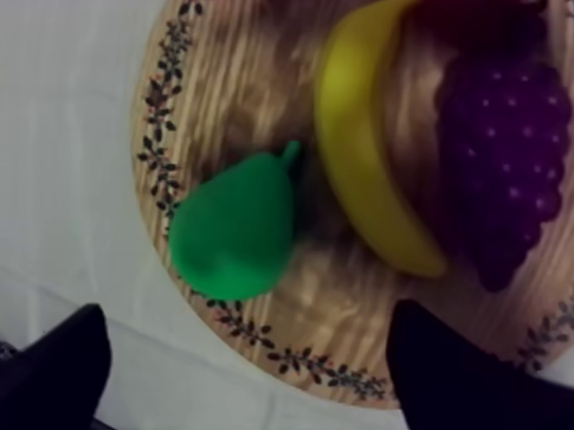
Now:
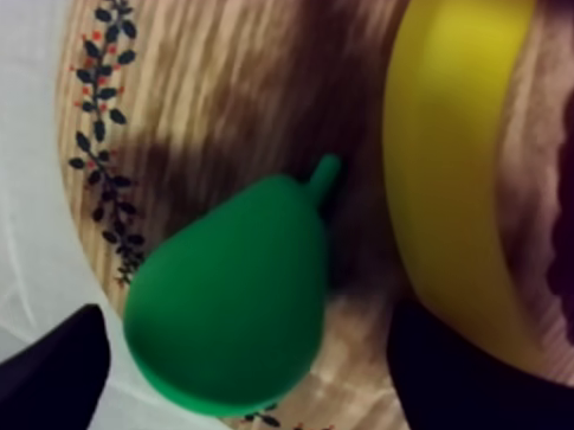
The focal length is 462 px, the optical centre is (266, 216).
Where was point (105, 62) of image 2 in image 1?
[164, 92]
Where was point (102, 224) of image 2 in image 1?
[157, 197]
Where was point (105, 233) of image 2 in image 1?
[159, 203]
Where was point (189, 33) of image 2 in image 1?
[213, 75]
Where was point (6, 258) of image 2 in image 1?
[79, 238]
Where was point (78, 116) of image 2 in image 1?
[145, 126]
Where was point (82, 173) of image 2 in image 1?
[146, 163]
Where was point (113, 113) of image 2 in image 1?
[167, 123]
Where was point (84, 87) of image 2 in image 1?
[150, 108]
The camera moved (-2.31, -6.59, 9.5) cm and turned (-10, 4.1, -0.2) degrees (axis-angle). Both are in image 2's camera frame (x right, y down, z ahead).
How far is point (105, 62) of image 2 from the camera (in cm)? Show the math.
Match in image 1: (164, 92)
Lens distortion: too large to triangulate
Depth ~ 15.9 cm
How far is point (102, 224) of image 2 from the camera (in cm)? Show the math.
Match in image 1: (157, 197)
Lens distortion: too large to triangulate
Depth ~ 18.3 cm
